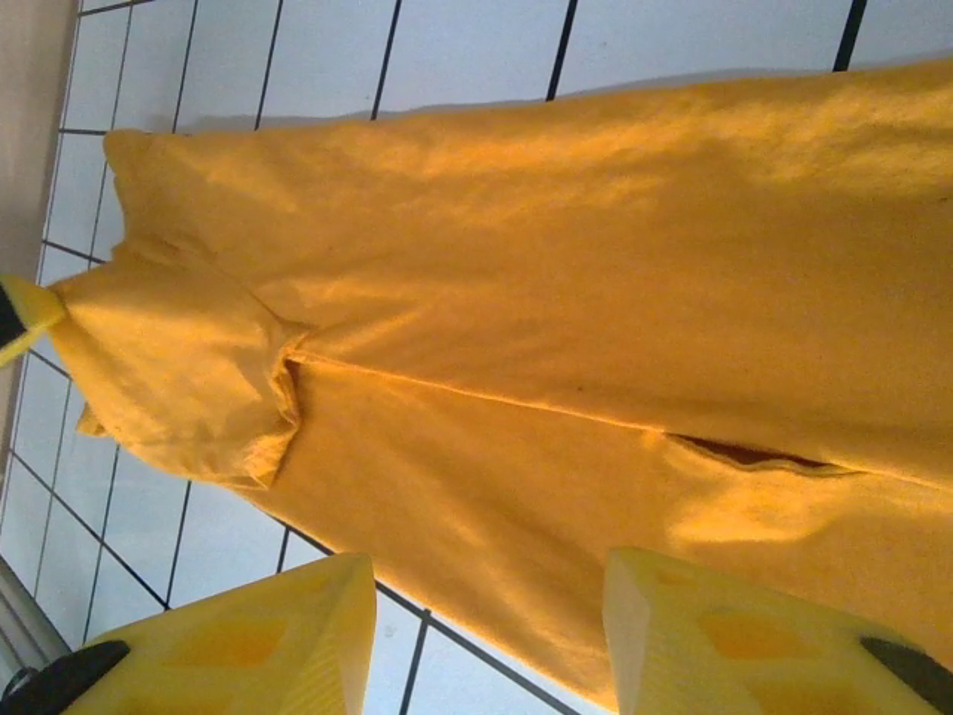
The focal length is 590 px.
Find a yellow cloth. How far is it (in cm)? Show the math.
Location: (435, 334)
Opposite edges: (495, 110), (543, 671)
Apparent size = sqrt((543 - 495)^2 + (671 - 110)^2) = 563 px
True size: about 21.5 cm
Distance from the camera = focal length * true size / apparent size = 590 * 21.5 / 563 = 22.5 cm
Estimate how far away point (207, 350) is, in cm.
31.6
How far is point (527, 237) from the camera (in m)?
0.230
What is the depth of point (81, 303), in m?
0.338
